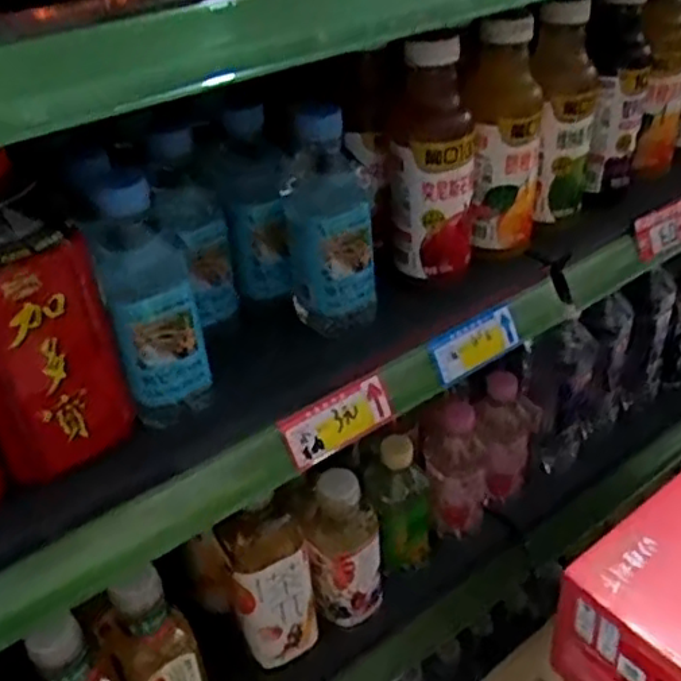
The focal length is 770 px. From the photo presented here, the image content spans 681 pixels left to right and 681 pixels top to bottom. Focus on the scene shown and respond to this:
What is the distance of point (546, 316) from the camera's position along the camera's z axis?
2.181 ft

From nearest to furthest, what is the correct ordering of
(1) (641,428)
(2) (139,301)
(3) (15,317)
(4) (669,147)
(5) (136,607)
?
(3) (15,317), (2) (139,301), (5) (136,607), (4) (669,147), (1) (641,428)

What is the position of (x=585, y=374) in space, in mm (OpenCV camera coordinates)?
(280, 38, 886)

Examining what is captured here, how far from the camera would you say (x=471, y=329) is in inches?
24.27

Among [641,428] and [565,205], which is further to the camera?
[641,428]

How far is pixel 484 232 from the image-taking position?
663 mm

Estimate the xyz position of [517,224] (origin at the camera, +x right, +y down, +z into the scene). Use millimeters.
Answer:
(152, -100, 663)

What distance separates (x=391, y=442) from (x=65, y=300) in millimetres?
396

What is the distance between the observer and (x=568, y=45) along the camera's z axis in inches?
24.63

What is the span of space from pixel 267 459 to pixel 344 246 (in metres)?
0.16

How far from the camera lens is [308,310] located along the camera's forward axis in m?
0.60

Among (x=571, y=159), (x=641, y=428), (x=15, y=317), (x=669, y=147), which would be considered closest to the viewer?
(x=15, y=317)

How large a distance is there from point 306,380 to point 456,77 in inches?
9.97

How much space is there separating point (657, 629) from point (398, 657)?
367 millimetres

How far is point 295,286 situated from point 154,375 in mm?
148

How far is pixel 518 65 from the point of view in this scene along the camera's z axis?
0.60 meters

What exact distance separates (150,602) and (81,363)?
9.15 inches

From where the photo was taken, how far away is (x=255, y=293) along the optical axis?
606mm

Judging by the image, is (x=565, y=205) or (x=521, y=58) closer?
(x=521, y=58)

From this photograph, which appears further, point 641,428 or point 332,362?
point 641,428

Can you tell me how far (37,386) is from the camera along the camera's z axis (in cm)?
44.7

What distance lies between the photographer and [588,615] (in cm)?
66.9

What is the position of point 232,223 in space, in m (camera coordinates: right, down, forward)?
(-0.081, -0.088, 0.574)
